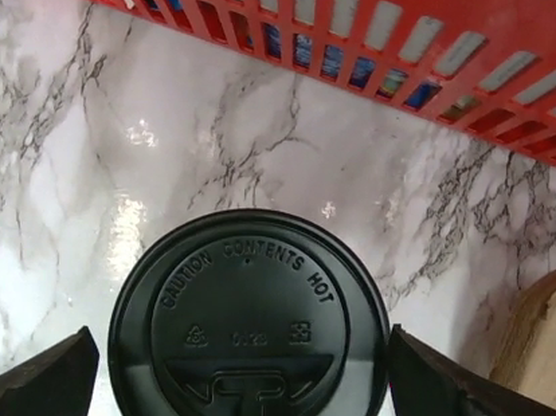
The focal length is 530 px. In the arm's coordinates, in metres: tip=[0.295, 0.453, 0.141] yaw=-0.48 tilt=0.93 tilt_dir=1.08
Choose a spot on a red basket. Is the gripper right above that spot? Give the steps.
Red basket: pixel (529, 16)
Spot straight below the gripper: (242, 342)
Offset right in the image ≈ 0.082 m
Offset up in the image ≈ 0.090 m
Image right, in the arm's axes = (cos(yaw), sin(yaw)) = (cos(-0.48), sin(-0.48)) = (0.887, -0.462)
Image up, in the arm's axes = (-sin(yaw), cos(yaw)) = (0.462, 0.887)
Move = offset right · image right + offset up · image up = 0.082 · (0.887, -0.462) + 0.090 · (0.462, 0.887) = (0.114, 0.042) m
Target = tip + move = (0.295, 0.453) + (0.114, 0.042) = (0.409, 0.495) m
Distance to move = √(0.114² + 0.042²) = 0.121 m
Lined up (within 0.02 m)? 0.121 ≥ 0.02, so no
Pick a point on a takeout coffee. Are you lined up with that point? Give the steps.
Takeout coffee: pixel (249, 312)
Spot straight below the gripper: (242, 342)
Offset right in the image ≈ 0.002 m
Offset up in the image ≈ 0.009 m
Image right, in the arm's axes = (cos(yaw), sin(yaw)) = (cos(-0.48), sin(-0.48)) = (0.887, -0.462)
Image up, in the arm's axes = (-sin(yaw), cos(yaw)) = (0.462, 0.887)
Move = offset right · image right + offset up · image up = 0.002 · (0.887, -0.462) + 0.009 · (0.462, 0.887) = (0.006, 0.007) m
Target = tip + move = (0.295, 0.453) + (0.006, 0.007) = (0.301, 0.460) m
Distance to move = √(0.006² + 0.007²) = 0.009 m
Lined up (within 0.02 m)? 0.009 < 0.02, so yes
